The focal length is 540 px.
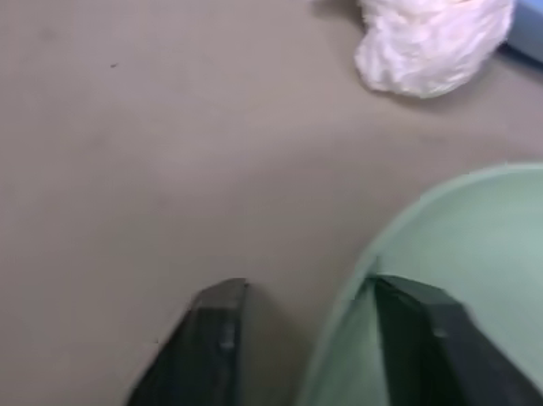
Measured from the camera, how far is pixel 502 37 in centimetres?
14.1

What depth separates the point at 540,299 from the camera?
0.416 ft

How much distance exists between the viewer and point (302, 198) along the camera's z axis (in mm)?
124

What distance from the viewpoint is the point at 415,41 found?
5.37 inches

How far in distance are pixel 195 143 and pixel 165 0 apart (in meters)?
0.04

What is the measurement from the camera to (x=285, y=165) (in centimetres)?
12.7

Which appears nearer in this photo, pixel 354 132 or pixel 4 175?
pixel 4 175

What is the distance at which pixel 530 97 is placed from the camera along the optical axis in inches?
6.46

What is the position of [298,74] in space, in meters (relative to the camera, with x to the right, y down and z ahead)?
(0.007, -0.033, 0.141)

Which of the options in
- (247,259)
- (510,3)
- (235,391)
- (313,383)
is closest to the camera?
(235,391)

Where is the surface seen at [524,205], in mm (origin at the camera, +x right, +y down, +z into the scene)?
(58, 1, 127)

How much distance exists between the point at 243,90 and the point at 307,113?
17 millimetres

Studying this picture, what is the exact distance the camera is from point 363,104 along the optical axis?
0.471ft

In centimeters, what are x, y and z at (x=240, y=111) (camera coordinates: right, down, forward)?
(-0.7, -2.2, 13.0)

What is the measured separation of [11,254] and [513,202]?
0.354 feet

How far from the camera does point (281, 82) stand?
0.454 feet

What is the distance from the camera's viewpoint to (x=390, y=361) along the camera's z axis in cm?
8.7

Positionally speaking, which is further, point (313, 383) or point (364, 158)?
point (364, 158)

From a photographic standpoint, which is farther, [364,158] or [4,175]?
[364,158]

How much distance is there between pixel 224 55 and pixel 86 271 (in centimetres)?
6.5

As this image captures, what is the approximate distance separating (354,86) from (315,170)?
3.0 cm

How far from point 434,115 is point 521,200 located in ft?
0.12

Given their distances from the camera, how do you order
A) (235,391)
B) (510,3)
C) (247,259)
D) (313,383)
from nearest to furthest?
(235,391) → (313,383) → (247,259) → (510,3)
